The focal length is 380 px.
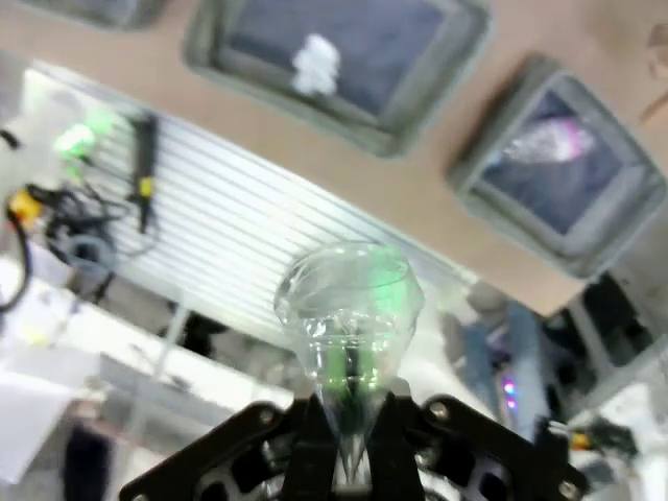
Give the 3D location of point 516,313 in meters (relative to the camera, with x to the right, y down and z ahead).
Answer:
(0.851, 0.248, 1.610)

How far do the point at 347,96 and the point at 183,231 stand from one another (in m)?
0.482

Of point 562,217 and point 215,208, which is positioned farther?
point 215,208

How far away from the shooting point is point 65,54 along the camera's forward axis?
0.403 metres

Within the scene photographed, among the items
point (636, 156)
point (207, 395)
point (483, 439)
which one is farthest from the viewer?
point (207, 395)

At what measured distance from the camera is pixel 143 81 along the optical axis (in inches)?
17.26

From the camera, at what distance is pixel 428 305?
72.5 cm

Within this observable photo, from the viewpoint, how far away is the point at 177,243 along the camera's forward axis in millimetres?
783

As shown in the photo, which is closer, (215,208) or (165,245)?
(215,208)

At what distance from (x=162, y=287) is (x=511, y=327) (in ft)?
4.690

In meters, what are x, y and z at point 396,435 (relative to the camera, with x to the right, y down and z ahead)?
(0.016, 0.045, 0.089)

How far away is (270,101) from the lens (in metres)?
0.385

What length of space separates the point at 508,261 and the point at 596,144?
241 mm

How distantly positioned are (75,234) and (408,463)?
90.1 centimetres

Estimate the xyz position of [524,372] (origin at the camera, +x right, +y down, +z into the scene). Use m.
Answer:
(0.781, 0.454, 1.365)

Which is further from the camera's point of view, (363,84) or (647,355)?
(647,355)

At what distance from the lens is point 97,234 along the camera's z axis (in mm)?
756

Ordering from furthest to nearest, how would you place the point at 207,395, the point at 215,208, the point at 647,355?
the point at 647,355 → the point at 207,395 → the point at 215,208

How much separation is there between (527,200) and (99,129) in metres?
0.756

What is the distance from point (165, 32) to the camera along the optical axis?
397 mm

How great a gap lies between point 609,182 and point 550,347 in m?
1.661

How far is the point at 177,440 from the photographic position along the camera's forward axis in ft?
3.147

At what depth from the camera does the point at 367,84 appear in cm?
42.9
